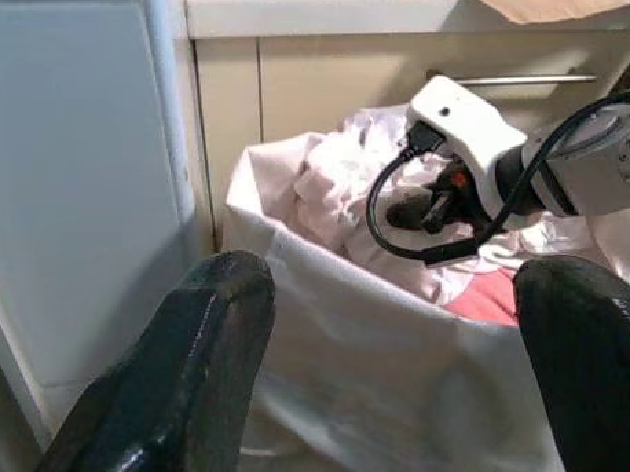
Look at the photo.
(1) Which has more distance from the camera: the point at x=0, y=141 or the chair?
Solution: I can't find the chair in this picture.
(2) Point to a metal handle.
Solution: x=516, y=79
(3) dist the point at x=59, y=48 to the point at x=66, y=238? Give it in centimeters.
Solution: ~12.2 cm
(4) I want the depth gap: how far behind the point at x=70, y=234 is the point at x=380, y=18? Give it in centimeters.
Solution: ~19.7 cm
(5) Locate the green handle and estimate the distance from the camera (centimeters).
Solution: No green handle in view, so I can't say.
